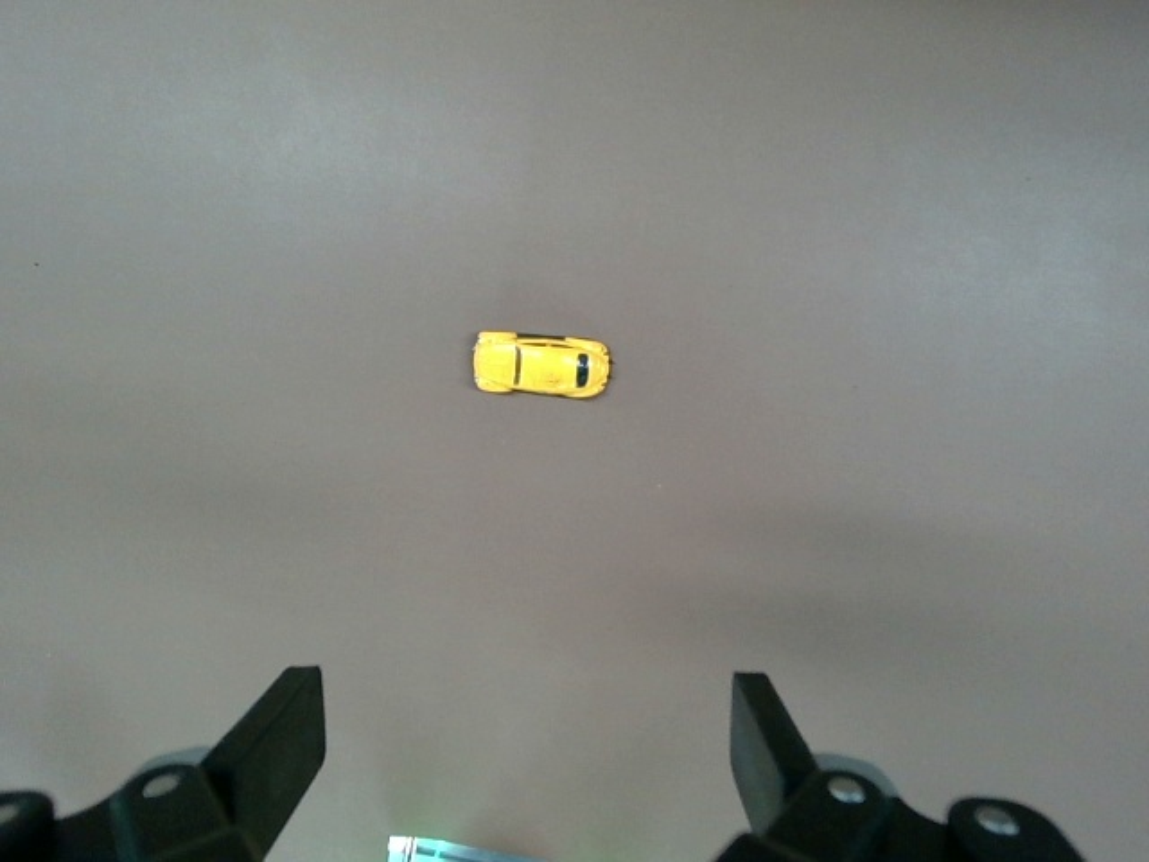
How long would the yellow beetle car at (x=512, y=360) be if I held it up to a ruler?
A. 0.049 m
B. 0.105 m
B.
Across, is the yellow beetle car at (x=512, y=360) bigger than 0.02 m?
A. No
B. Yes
B.
